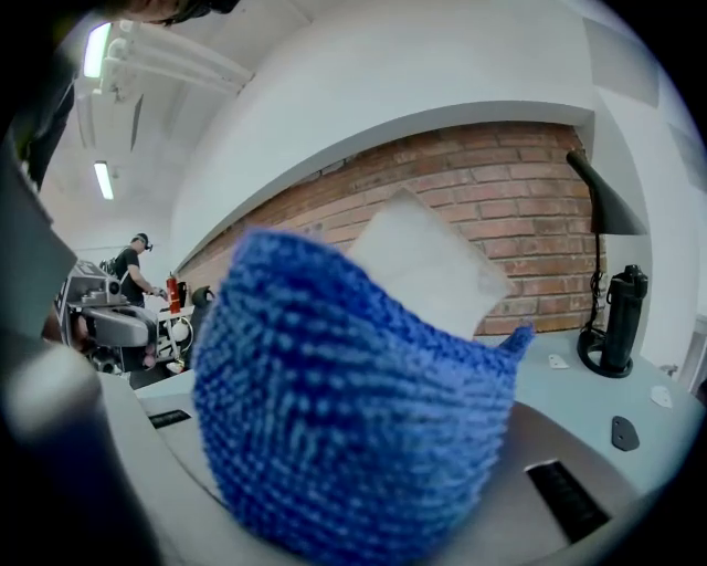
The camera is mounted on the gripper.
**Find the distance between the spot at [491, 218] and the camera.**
39.1 cm

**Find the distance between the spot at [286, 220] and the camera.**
78.4 cm

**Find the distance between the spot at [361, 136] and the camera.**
43.5 cm

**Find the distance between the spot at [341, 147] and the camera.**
48.5 cm

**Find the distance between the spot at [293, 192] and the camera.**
74.5 cm

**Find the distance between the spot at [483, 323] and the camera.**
43.2 cm

